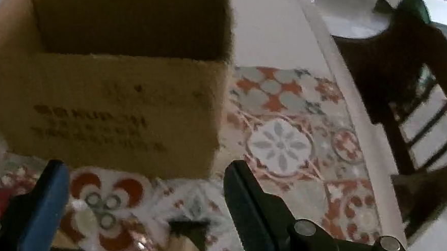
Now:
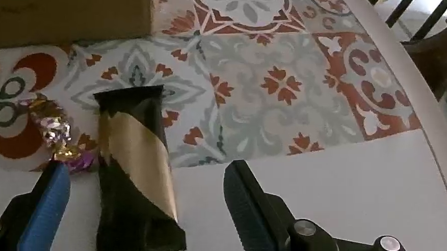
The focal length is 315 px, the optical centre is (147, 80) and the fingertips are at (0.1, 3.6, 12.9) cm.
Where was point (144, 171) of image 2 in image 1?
out of view
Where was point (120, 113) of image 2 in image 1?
[182, 236]
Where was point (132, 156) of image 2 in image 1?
out of view
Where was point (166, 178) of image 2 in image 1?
out of view
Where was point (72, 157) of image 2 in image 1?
out of view
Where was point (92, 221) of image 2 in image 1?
out of view
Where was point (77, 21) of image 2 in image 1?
[161, 166]
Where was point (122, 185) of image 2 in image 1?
out of view
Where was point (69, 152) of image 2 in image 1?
out of view
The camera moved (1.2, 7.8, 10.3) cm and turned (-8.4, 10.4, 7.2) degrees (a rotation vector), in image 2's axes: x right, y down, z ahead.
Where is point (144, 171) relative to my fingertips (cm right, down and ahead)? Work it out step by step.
Same point in image 1: out of view, so can't triangulate
Estimated depth ≈ 14.3 cm
Right of the camera = (x - centre x) · depth / focal length = (144 - 147) · 14.3 / 315 = -0.1 cm
Down from the camera = (y - centre y) · depth / focal length = (171 - 80) · 14.3 / 315 = 4.1 cm
From the fingertips = (right, down, depth) - fingertips = (-0.1, 4.1, 14.3) - (0.1, 3.6, 12.9) = (-0.2, 0.5, 1.4) cm
Would closing now pinch that exact spot? maybe
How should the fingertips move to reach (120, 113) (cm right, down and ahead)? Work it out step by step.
Same point in image 1: (182, 236)
Lens distortion: too large to triangulate
Estimated depth ≈ 16.5 cm
Right of the camera = (x - centre x) · depth / focal length = (120 - 147) · 16.5 / 315 = -1.4 cm
Down from the camera = (y - centre y) · depth / focal length = (113 - 80) · 16.5 / 315 = 1.7 cm
From the fingertips = (right, down, depth) - fingertips = (-1.4, 1.7, 16.5) - (0.1, 3.6, 12.9) = (-1.5, -1.9, 3.6) cm
Would closing now pinch that exact spot? no
